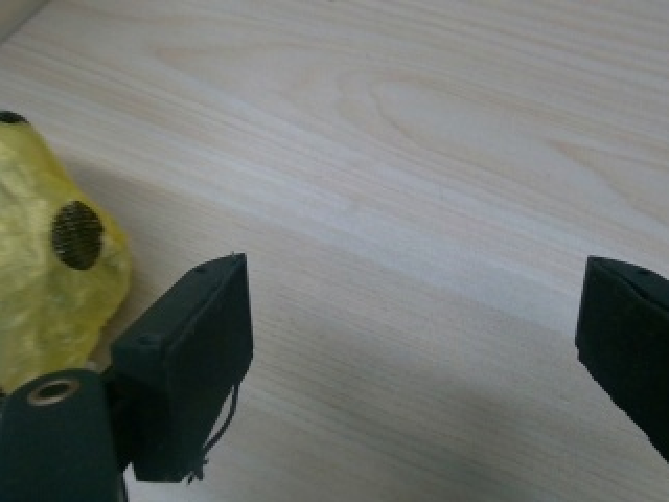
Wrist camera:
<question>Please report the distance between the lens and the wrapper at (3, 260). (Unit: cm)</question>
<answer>It's roughly 9.9 centimetres from the lens.</answer>
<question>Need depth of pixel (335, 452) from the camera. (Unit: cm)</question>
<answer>Roughly 11.9 centimetres.</answer>
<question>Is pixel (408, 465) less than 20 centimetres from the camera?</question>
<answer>Yes</answer>
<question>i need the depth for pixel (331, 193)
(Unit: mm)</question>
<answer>It's 154 millimetres away.</answer>
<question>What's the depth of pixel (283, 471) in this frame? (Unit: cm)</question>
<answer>11.8 centimetres, roughly.</answer>
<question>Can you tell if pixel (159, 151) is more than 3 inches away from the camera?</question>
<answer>Yes</answer>
